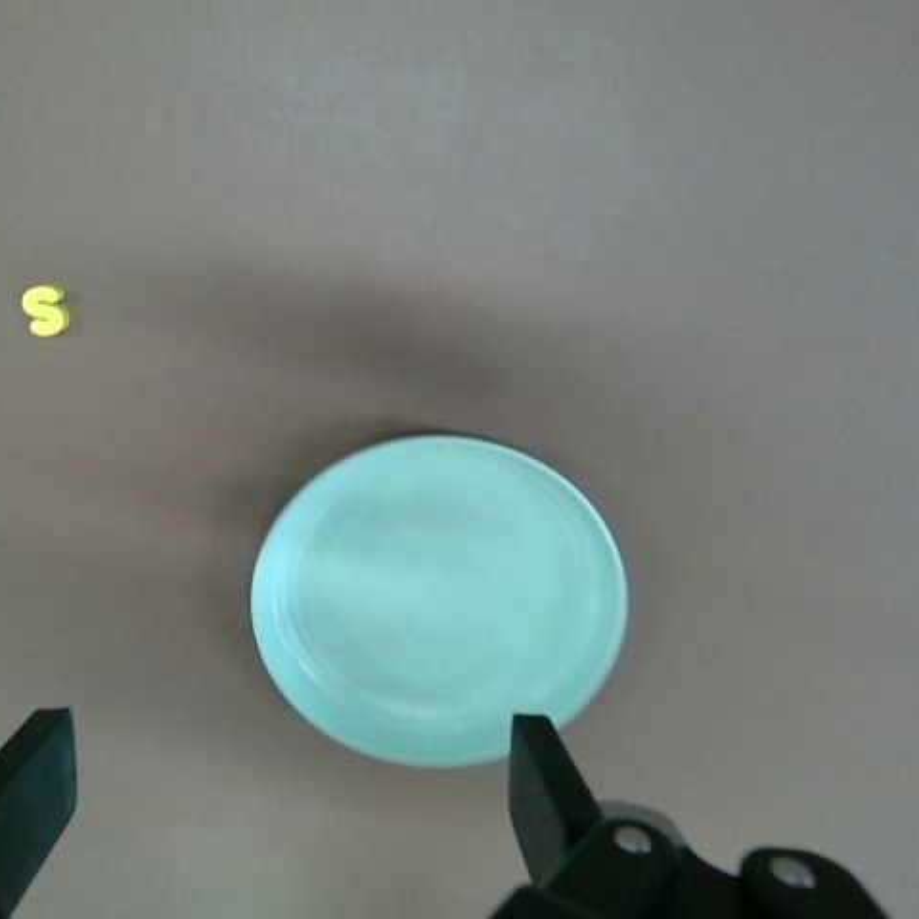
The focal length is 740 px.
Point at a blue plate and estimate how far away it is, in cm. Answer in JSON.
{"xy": [441, 582], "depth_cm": 41.5}
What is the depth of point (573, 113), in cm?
34.0
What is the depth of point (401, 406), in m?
0.391
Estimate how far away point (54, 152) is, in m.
0.360
